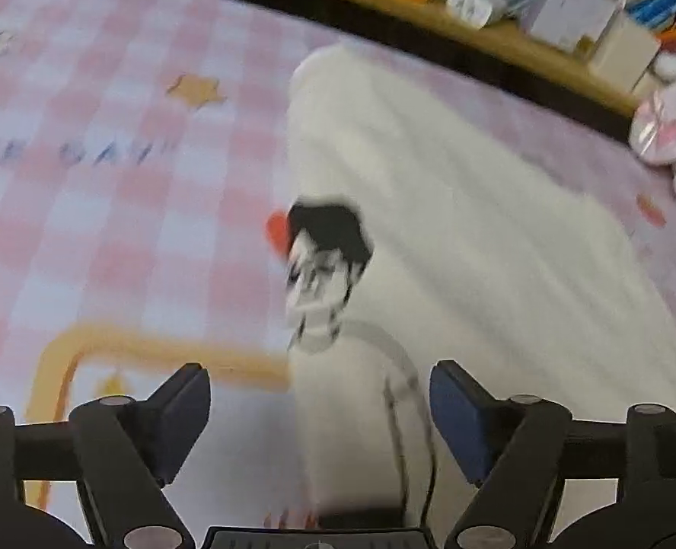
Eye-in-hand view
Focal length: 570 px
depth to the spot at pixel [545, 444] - 9 cm.
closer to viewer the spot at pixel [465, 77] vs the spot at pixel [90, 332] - The spot at pixel [90, 332].
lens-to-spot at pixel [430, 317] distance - 22 cm.
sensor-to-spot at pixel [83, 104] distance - 28 cm.
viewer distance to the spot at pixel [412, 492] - 18 cm.
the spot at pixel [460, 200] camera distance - 28 cm.
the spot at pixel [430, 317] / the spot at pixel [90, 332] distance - 13 cm.
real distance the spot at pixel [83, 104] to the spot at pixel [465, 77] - 36 cm.
